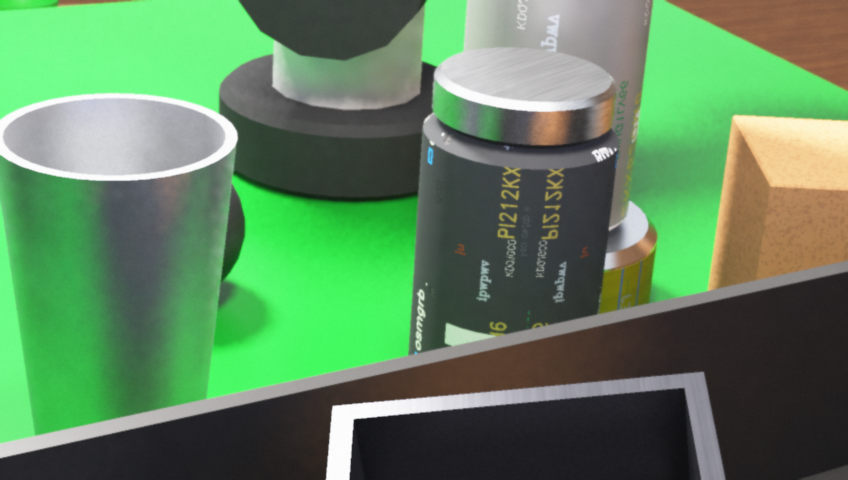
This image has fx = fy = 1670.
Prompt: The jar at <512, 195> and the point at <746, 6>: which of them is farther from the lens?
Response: the point at <746, 6>

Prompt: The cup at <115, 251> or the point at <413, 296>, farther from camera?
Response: the point at <413, 296>

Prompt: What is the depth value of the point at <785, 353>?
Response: 502 millimeters

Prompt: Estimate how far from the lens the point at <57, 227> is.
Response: 446 millimeters

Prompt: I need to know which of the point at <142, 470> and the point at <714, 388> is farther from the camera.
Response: the point at <714, 388>

